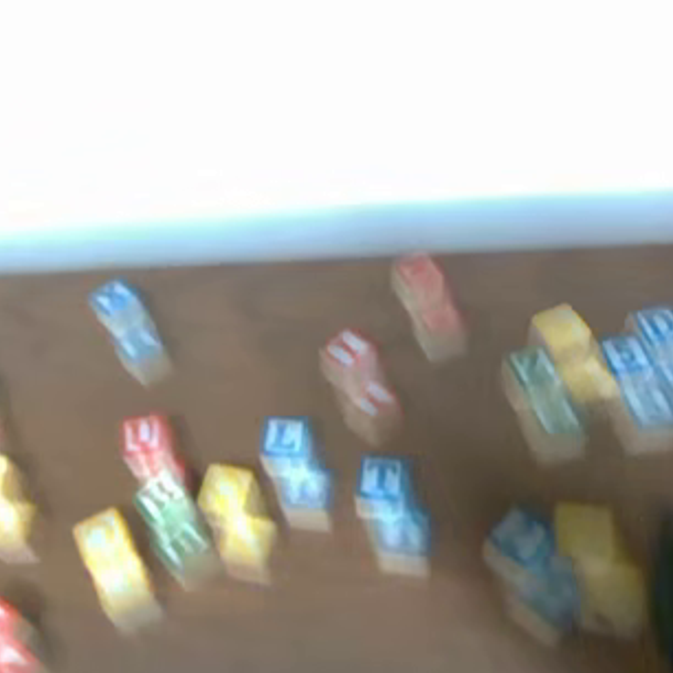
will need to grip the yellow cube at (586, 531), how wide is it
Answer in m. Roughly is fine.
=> 0.03 m
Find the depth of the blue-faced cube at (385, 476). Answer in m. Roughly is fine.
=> 0.45 m
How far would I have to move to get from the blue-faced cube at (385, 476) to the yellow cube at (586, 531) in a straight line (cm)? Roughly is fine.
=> 12 cm
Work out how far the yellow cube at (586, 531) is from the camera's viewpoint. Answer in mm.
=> 409 mm
